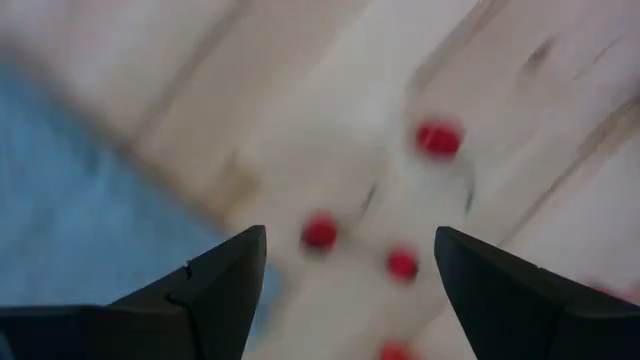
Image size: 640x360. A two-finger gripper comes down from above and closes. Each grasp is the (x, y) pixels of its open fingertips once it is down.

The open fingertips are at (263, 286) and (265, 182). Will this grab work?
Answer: No

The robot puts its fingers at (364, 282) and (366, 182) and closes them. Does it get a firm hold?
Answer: No

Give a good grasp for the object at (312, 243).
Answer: [[283, 242], [352, 227]]

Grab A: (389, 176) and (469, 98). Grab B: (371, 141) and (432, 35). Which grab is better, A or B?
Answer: A

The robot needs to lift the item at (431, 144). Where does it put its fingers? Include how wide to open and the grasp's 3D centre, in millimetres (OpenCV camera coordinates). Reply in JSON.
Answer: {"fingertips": [[422, 174], [440, 106]], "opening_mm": 40, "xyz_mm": [63, -25, 189]}

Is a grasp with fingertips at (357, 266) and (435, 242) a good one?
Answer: Yes

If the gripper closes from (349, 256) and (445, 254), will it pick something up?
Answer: Yes

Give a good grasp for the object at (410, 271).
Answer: [[373, 277], [423, 241]]

